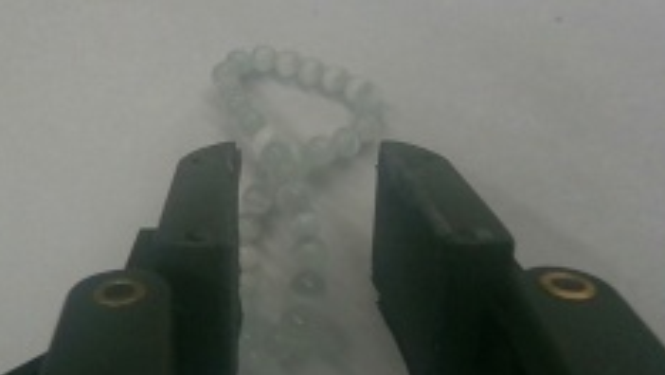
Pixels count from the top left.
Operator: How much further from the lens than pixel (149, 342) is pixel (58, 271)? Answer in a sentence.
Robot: Pixel (58, 271) is 6.1 centimetres farther back.
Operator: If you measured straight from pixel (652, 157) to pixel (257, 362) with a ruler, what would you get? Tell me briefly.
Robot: Just about 8.8 centimetres.
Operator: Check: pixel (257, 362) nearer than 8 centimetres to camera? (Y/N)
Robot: N
